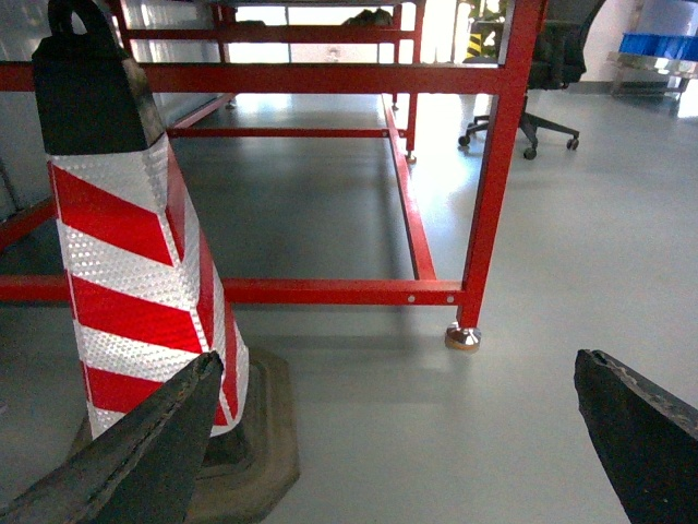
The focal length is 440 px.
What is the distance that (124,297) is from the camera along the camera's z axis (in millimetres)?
543

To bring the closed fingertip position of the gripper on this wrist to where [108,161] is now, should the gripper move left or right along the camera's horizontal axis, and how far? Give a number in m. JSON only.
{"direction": "left", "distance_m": 0.282}

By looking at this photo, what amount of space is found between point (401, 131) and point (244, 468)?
74.09 inches

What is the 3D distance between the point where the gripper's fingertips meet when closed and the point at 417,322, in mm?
980

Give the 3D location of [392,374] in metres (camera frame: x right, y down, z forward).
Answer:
(0.074, 0.217, 0.915)

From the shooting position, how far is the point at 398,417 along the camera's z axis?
82.0cm

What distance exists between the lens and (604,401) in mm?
90

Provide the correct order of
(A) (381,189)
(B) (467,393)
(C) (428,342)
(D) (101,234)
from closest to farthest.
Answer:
(D) (101,234)
(B) (467,393)
(C) (428,342)
(A) (381,189)

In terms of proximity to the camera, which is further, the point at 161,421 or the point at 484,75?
the point at 484,75

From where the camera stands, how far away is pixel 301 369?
92.5 cm

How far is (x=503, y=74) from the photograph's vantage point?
67.1 centimetres

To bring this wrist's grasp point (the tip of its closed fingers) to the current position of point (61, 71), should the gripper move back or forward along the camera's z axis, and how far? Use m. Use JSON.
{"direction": "forward", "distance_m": 0.340}

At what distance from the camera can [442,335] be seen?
40.20 inches

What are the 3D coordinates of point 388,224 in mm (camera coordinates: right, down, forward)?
(112, -164, 1537)

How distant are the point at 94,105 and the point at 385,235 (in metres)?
1.08

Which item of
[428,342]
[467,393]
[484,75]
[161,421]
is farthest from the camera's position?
[428,342]

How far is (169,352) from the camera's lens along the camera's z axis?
586 mm

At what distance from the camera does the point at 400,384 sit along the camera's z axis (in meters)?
0.89

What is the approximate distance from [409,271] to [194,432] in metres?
1.19

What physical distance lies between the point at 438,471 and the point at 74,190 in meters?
0.67

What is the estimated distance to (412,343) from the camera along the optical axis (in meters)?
1.00

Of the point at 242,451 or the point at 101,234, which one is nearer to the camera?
the point at 101,234

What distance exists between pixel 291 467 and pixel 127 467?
705mm

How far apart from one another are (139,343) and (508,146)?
2.123 ft

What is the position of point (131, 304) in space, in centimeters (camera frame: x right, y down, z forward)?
(-28.3, 4.1, 54.8)

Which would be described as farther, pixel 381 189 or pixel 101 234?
pixel 381 189

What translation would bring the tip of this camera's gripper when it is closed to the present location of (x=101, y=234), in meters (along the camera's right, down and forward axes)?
(-0.305, -0.066, 0.406)
